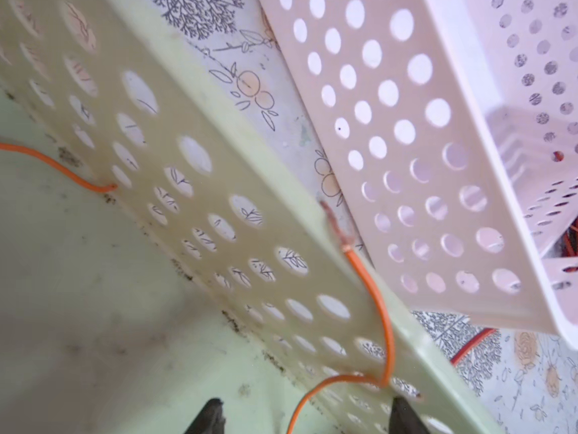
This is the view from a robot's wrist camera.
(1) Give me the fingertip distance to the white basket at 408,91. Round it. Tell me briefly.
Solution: 0.11 m in a straight line.
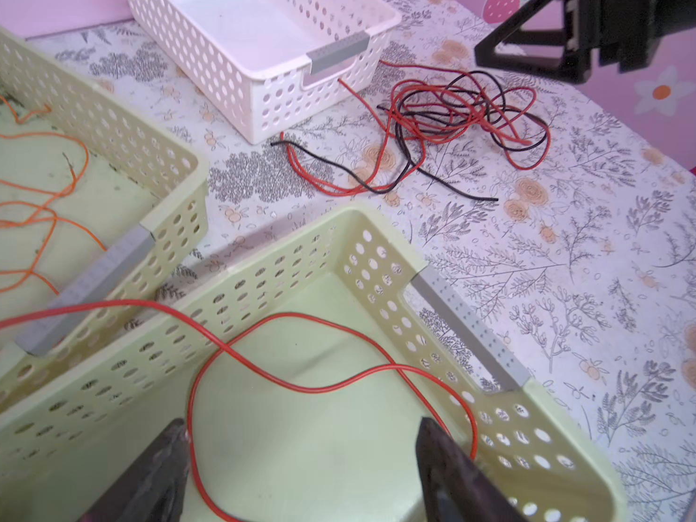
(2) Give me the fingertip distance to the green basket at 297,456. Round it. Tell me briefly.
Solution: 0.14 m in a straight line.
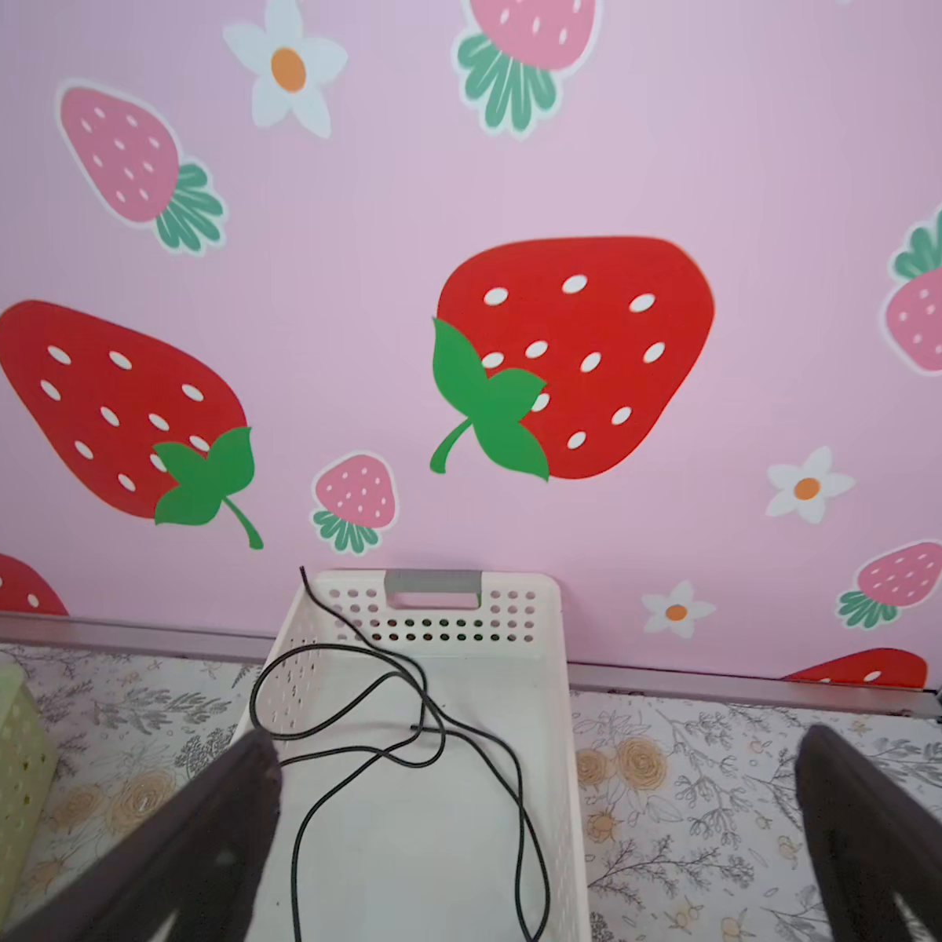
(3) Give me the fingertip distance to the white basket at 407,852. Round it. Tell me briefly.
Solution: 0.33 m in a straight line.
